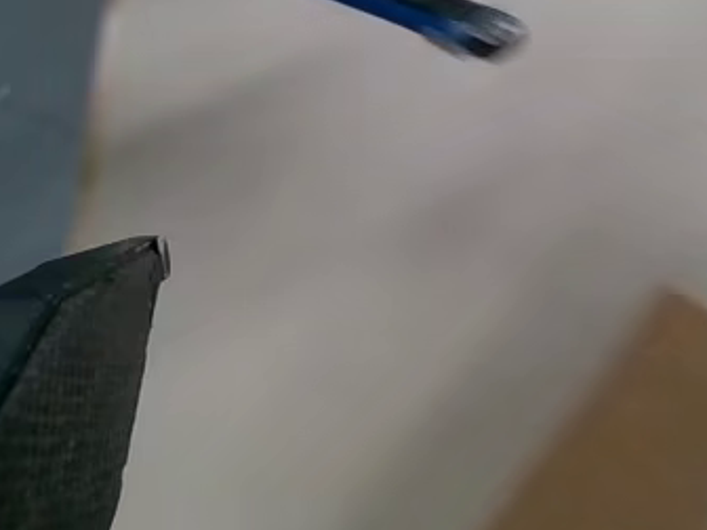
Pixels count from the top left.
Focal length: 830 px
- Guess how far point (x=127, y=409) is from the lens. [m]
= 0.095
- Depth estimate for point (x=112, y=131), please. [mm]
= 337
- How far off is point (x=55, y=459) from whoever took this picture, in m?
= 0.073
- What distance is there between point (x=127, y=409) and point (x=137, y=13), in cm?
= 31.1
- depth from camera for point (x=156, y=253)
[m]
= 0.107
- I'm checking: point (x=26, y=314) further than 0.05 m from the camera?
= yep
